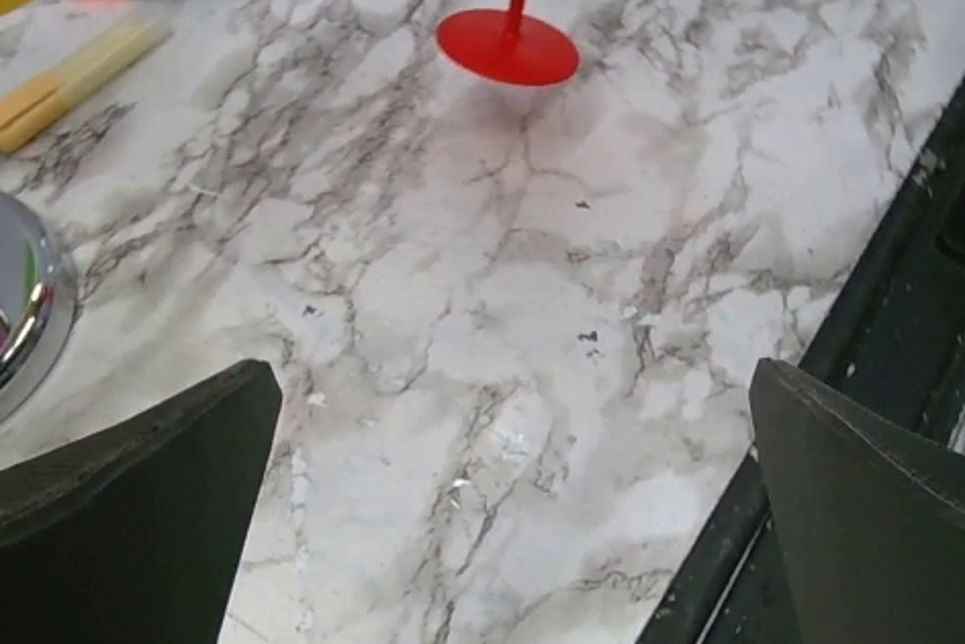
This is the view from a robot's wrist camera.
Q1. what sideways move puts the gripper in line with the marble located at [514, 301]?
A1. 1.1 centimetres left

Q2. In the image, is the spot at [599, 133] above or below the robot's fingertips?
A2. above

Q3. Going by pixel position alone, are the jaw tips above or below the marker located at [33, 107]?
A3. below

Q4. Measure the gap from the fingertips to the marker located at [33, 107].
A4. 39.6 centimetres

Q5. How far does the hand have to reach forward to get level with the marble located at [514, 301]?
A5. 16.9 centimetres

